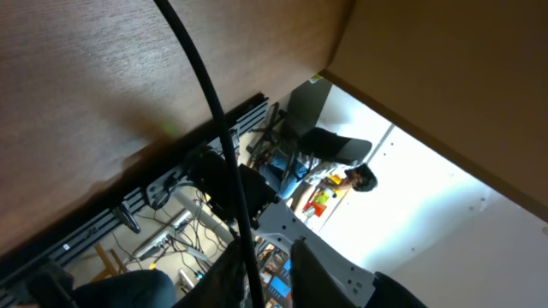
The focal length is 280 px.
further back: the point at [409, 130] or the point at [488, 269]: The point at [488, 269].
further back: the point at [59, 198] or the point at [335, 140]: The point at [335, 140].
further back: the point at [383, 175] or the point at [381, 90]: The point at [383, 175].
